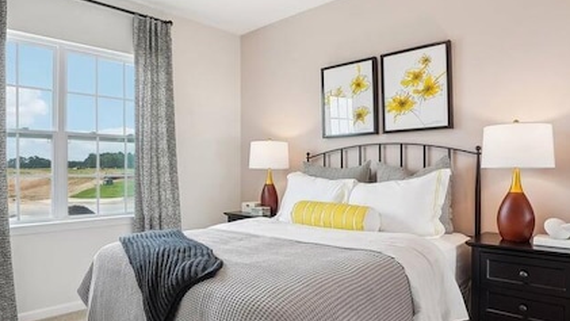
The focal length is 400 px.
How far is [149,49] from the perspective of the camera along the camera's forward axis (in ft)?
12.2

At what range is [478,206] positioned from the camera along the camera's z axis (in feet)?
9.46

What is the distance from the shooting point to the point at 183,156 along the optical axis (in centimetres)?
409

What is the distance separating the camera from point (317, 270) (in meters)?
1.71

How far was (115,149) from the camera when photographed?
364cm

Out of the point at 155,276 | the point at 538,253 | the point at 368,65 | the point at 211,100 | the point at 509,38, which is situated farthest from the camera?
the point at 211,100

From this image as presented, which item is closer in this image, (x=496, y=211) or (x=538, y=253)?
(x=538, y=253)

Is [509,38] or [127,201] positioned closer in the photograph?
[509,38]

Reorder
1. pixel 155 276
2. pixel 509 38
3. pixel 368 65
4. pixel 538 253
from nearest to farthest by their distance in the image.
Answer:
pixel 155 276, pixel 538 253, pixel 509 38, pixel 368 65

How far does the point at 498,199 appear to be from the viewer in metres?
2.84

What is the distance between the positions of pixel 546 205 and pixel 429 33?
1.46m

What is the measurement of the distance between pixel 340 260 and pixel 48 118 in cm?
270

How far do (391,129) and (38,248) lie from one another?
118 inches

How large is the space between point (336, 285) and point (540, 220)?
177 cm

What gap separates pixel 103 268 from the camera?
213 centimetres

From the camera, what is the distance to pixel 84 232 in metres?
3.38

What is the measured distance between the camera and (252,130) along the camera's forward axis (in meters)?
4.51

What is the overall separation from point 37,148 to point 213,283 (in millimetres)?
2385

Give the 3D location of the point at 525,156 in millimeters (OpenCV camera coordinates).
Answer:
(1325, -21, 2317)

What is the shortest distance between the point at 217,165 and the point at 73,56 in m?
1.77

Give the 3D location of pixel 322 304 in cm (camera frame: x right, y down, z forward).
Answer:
(14, 53, 150)

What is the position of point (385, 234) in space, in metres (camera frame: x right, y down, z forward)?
(0.59, 0.45, 2.45)

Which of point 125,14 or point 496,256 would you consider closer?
point 496,256
